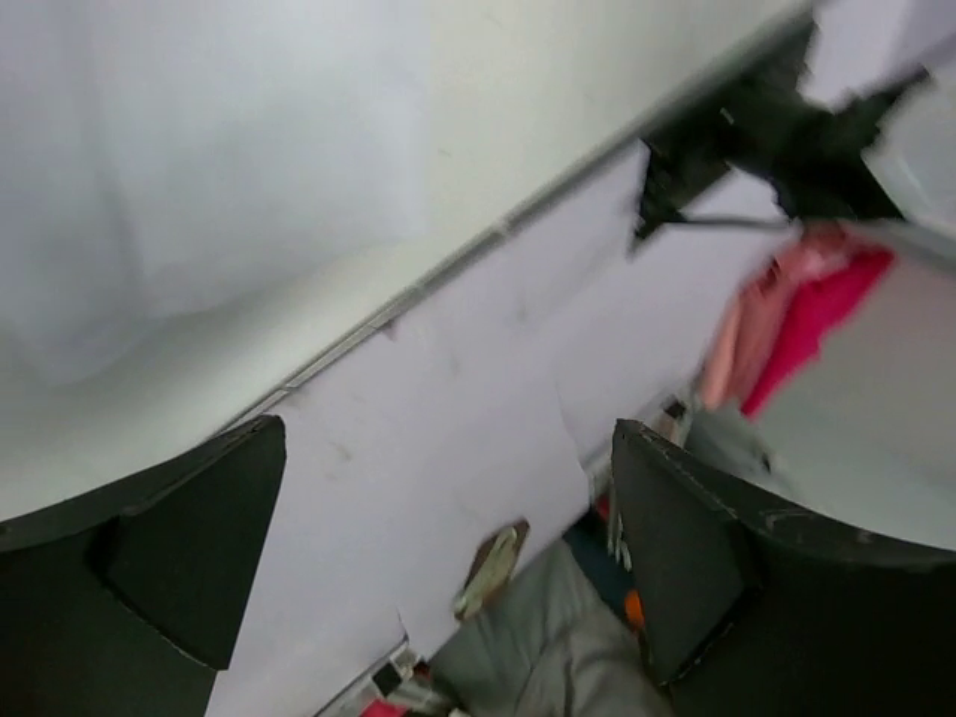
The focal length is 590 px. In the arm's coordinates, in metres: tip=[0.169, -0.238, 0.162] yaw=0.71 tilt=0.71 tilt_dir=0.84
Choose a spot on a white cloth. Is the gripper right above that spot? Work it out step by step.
White cloth: at (203, 150)
Going straight down, the gripper lands at: (204, 196)
Gap right in the picture ≈ 0.005 m
Gap up in the picture ≈ 0.018 m
Picture right, in the arm's axes = (cos(yaw), sin(yaw)) = (cos(0.71), sin(0.71)) = (0.758, 0.652)
Picture up, in the arm's axes = (-sin(yaw), cos(yaw)) = (-0.652, 0.758)
Move = gap right × picture right + gap up × picture up = 0.005 × (0.758, 0.652) + 0.018 × (-0.652, 0.758) = (-0.008, 0.017) m
New position = tip + move = (0.169, -0.238) + (-0.008, 0.017) = (0.161, -0.221) m
Distance to move = √((-0.008)² + 0.017²) = 0.019 m
Lined up (within 0.02 m)? 0.019 < 0.02, so yes
